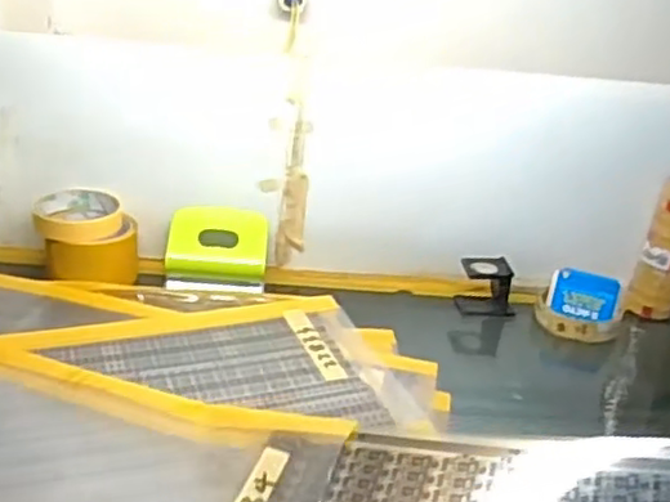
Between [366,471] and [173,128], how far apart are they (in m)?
0.456

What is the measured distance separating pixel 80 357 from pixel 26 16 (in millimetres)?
480

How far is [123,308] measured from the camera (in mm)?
733

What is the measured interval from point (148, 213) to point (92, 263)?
90mm

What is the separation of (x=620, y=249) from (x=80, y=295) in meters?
0.639

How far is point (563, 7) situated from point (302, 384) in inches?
26.75

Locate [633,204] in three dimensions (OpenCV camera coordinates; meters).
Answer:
(0.356, -0.056, 0.959)

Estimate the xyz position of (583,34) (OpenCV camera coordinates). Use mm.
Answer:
(327, -286, 1056)

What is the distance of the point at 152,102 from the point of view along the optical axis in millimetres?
798

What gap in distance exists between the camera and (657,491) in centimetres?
40.4

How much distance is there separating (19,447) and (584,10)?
2.848 ft

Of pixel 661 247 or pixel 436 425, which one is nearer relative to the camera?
pixel 436 425

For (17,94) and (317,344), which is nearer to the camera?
(317,344)

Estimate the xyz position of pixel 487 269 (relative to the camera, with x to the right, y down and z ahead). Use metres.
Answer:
(0.157, 0.019, 0.822)

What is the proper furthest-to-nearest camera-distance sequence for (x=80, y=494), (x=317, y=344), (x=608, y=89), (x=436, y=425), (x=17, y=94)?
1. (x=608, y=89)
2. (x=17, y=94)
3. (x=317, y=344)
4. (x=436, y=425)
5. (x=80, y=494)

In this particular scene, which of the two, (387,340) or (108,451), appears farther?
(387,340)

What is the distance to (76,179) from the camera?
818 mm

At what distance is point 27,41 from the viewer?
2.494 ft

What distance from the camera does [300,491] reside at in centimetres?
48.3

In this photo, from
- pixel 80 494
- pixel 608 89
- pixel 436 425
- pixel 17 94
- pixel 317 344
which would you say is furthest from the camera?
pixel 608 89

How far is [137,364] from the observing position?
652 mm

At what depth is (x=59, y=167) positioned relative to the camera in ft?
2.666

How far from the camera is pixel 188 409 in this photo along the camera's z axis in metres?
0.576
